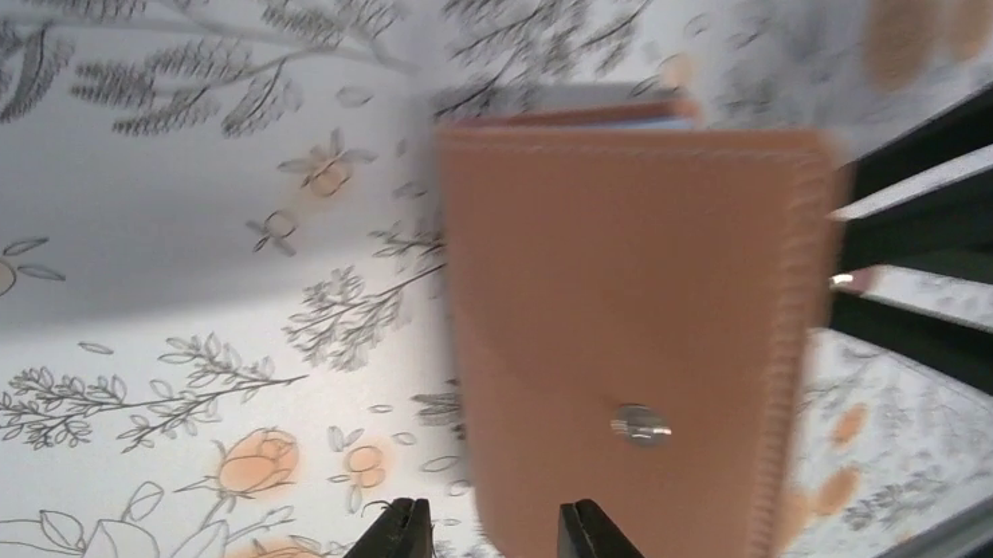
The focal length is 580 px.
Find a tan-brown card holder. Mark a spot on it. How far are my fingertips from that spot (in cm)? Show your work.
Where the fingertips would meet: at (498, 530), depth ≈ 9.5 cm
Tan-brown card holder: at (644, 240), depth ≈ 10.0 cm
Ahead = object depth - fingertip depth = 10.0 - 9.5 = 0.5 cm
Right of the fingertips ≈ 2.5 cm
Down from the fingertips ≈ -4.8 cm
Total distance = sqrt(ahead^2 + right^2 + down^2) = sqrt(0.5^2 + 2.5^2 + (-4.8)^2) = 5.4 cm
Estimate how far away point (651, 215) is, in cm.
9.8
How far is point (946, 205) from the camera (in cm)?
12.2
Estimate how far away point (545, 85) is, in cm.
13.9
